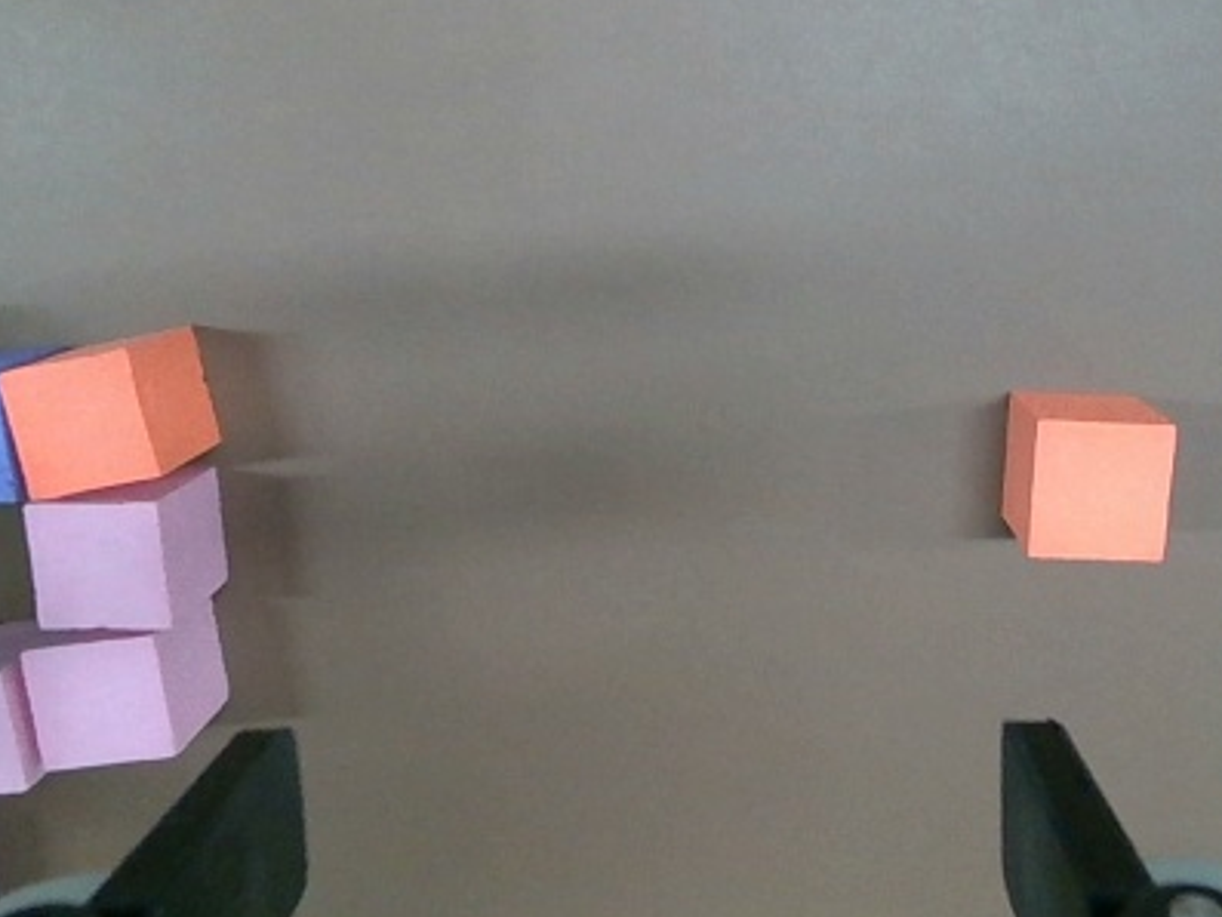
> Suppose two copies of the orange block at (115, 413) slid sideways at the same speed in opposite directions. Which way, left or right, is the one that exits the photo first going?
left
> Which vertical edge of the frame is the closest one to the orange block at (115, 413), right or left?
left
